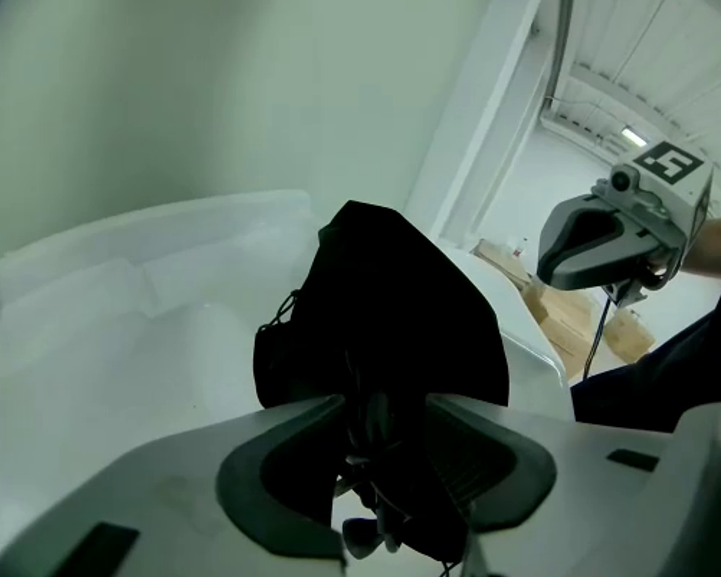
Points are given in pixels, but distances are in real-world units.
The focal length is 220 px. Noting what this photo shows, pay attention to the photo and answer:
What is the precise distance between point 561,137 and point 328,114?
4.07 m

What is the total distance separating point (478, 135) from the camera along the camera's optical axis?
792 millimetres

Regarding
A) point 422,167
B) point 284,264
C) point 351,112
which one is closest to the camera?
point 284,264

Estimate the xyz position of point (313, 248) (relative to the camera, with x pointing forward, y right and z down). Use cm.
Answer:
(33.6, -7.5, -6.3)

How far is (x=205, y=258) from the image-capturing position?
0.24 metres

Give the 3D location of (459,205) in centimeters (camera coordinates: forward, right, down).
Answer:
(166.3, 83.2, -71.8)

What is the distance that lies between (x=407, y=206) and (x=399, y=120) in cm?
47.3

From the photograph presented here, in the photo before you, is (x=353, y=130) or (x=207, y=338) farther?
(x=353, y=130)

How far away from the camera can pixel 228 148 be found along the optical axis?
32.3 cm

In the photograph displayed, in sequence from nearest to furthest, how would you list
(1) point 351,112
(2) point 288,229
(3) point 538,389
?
(3) point 538,389, (2) point 288,229, (1) point 351,112

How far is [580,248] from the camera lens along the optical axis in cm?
11.3

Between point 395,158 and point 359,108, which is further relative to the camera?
point 395,158

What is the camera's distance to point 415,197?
1.00 meters

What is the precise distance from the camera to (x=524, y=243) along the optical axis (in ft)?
5.41

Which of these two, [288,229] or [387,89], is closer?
[288,229]

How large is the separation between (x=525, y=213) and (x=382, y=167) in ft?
11.31

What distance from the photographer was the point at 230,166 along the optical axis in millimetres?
348

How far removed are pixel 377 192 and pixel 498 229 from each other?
10.787ft

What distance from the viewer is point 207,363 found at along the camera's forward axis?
0.19m

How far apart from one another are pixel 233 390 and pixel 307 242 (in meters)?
0.23

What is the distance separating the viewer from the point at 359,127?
51.5 cm

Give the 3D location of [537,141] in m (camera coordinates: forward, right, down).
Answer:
(2.324, 2.657, -2.306)

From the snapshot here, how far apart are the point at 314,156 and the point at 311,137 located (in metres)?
0.05
